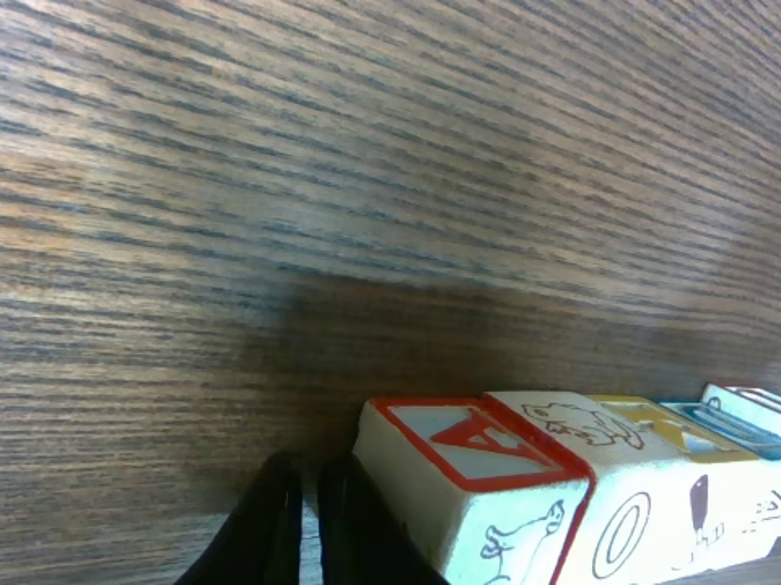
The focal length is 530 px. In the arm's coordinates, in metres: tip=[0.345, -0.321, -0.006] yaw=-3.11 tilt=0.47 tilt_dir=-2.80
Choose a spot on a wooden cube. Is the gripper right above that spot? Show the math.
Wooden cube: pixel (671, 504)
Going straight down, the gripper lands at: (304, 467)
Offset right in the picture ≈ 0.062 m
Offset up in the picture ≈ -0.006 m
Picture right, in the arm's axes = (cos(yaw), sin(yaw)) = (cos(-3.11), sin(-3.11)) = (-1.000, -0.032)
Picture up, in the arm's axes = (-sin(yaw), cos(yaw)) = (0.032, -1.000)
Move = offset right * picture right + offset up * picture up = 0.062 * (-1.000, -0.032) + (-0.006) * (0.032, -1.000) = (-0.062, 0.004) m
Target = tip + move = (0.345, -0.321) + (-0.062, 0.004) = (0.283, -0.317) m
Distance to move = sqrt((-0.062)^2 + 0.004^2) = 0.062 m
Lined up (within 0.02 m)? 0.062 >= 0.02, so no
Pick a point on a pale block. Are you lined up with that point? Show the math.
Pale block: pixel (484, 488)
Going straight down, the gripper lands at: (304, 467)
Offset right in the picture ≈ 0.015 m
Offset up in the picture ≈ 0.012 m (measured in the arm's xy plane; from this camera angle, the point appears below the landing spot)
Picture right, in the arm's axes = (cos(yaw), sin(yaw)) = (cos(-3.11), sin(-3.11)) = (-1.000, -0.032)
Picture up, in the arm's axes = (-sin(yaw), cos(yaw)) = (0.032, -1.000)
Move = offset right * picture right + offset up * picture up = 0.015 * (-1.000, -0.032) + 0.012 * (0.032, -1.000) = (-0.015, -0.012) m
Target = tip + move = (0.345, -0.321) + (-0.015, -0.012) = (0.330, -0.333) m
Distance to move = sqrt((-0.015)^2 + (-0.012)^2) = 0.019 m
Lined up (within 0.02 m)? 0.019 < 0.02, so yes
